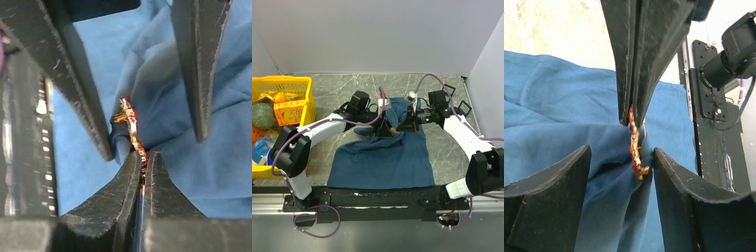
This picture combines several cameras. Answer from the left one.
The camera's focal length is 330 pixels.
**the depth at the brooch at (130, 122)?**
Estimated at 15.8 centimeters.

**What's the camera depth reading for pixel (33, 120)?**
Depth: 45.8 centimeters.

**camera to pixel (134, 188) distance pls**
Close to 10.1 centimeters.

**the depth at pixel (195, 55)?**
I'd estimate 13.6 centimeters.

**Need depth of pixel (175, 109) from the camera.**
The camera is 19.5 centimeters from pixel (175, 109).

